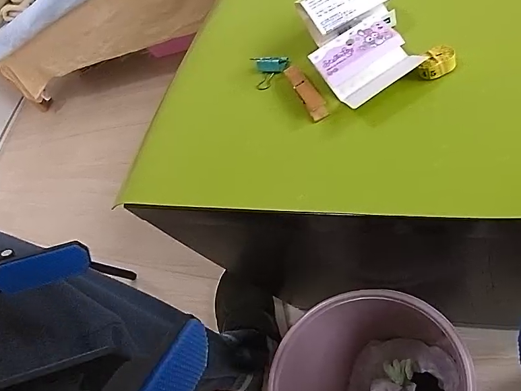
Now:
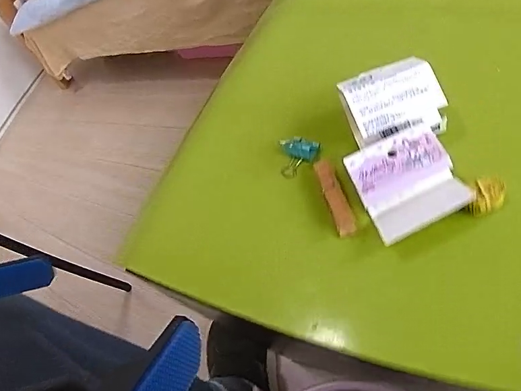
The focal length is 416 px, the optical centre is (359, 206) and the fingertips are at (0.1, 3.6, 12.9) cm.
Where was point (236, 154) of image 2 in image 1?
[214, 84]
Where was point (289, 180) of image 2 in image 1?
[264, 91]
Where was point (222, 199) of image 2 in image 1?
[206, 122]
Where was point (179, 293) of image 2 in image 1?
[175, 209]
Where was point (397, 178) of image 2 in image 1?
[357, 59]
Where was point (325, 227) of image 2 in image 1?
[300, 118]
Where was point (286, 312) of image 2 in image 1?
[275, 195]
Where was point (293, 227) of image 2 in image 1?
[271, 125]
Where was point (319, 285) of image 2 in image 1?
[302, 163]
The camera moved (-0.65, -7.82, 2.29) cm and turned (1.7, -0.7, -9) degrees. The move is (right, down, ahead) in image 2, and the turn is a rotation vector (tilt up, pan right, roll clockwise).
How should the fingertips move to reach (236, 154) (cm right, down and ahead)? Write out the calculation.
In image 1: (214, 84)
Lens distortion: too large to triangulate
Depth by eye ≈ 34.6 cm
Right of the camera ≈ -10.6 cm
Down from the camera ≈ -4.6 cm
From the fingertips = (right, down, depth) - fingertips = (-10.6, -4.6, 34.6) - (0.1, 3.6, 12.9) = (-10.7, -8.2, 21.7) cm
Between the fingers? no
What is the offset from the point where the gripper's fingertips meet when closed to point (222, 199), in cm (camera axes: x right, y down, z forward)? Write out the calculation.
In image 1: (206, 122)
Lens distortion: too large to triangulate
Depth by eye ≈ 32.4 cm
Right of the camera ≈ -11.1 cm
Down from the camera ≈ -0.6 cm
From the fingertips = (right, down, depth) - fingertips = (-11.1, -0.6, 32.4) - (0.1, 3.6, 12.9) = (-11.2, -4.2, 19.5) cm
Between the fingers? no
